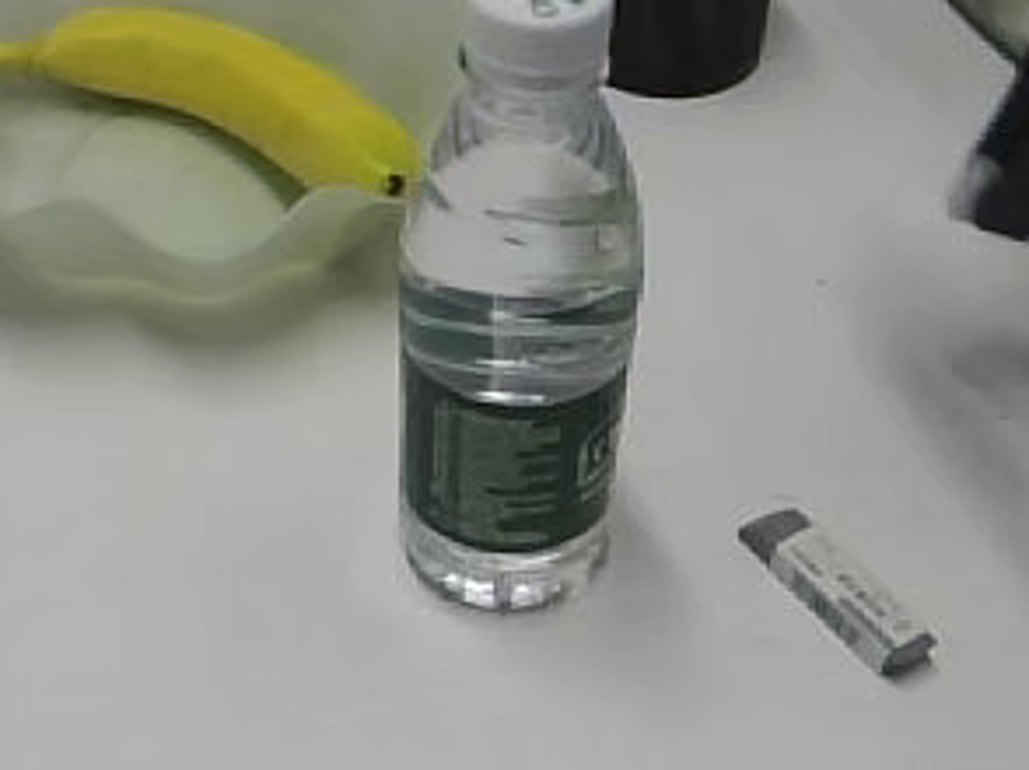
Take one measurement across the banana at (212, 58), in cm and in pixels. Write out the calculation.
Real size ≈ 3.5 cm
Edges: (190, 121), (226, 22)
Size in pixels = √((226 − 190)² + (121 − 22)²) = 105 px
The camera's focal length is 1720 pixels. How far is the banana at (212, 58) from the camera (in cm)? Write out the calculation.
Distance from the camera = focal length × real size / size in pixels = 1720 × 3.5 / 105 = 57.3 cm
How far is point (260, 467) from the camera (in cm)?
50.1
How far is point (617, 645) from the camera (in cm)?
46.2
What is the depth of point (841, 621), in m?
0.466
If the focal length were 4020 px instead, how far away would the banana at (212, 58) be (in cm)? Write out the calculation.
Distance from the camera = focal length × real size / size in pixels = 4020 × 3.5 / 105 = 134.0 cm
